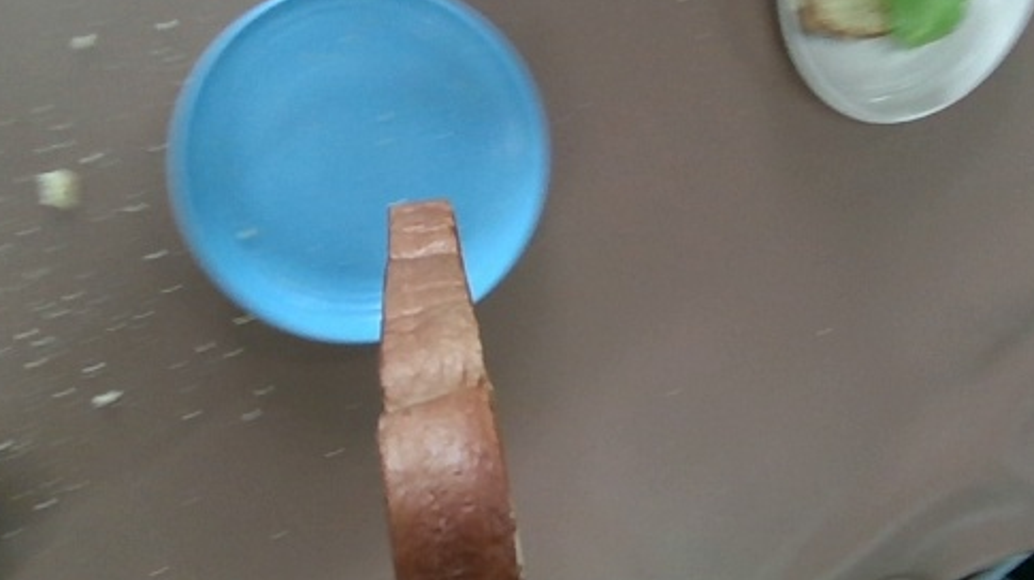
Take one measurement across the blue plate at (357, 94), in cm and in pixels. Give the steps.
Actual size ≈ 20.1 cm
Edge pixels: (182, 227), (533, 84)
Size in pixels = √((533 − 182)² + (227 − 84)²) = 379 px
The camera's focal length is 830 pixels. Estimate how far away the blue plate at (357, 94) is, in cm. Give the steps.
Depth = focal length × actual size / size in pixels = 830 × 20.1 / 379 = 44.0 cm
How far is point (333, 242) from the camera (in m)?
0.471
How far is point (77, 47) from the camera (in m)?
0.402
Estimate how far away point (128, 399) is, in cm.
47.3
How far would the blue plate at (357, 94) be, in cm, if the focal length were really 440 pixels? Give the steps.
Depth = focal length × actual size / size in pixels = 440 × 20.1 / 379 = 23.3 cm
